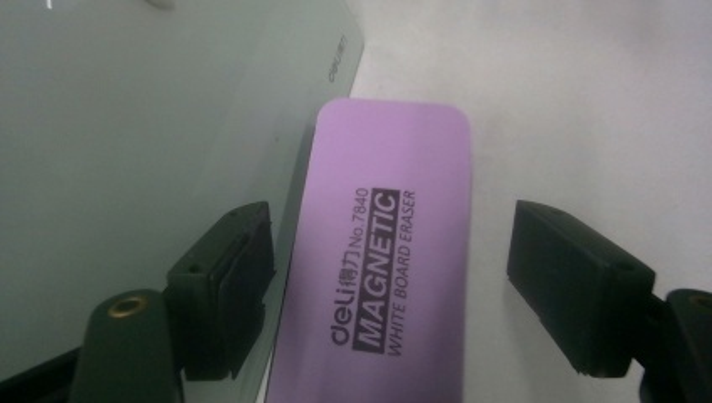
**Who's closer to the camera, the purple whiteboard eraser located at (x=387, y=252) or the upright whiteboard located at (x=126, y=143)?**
The upright whiteboard

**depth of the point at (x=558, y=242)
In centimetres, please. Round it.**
8 centimeters

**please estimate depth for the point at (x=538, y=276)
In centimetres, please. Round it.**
9 centimeters

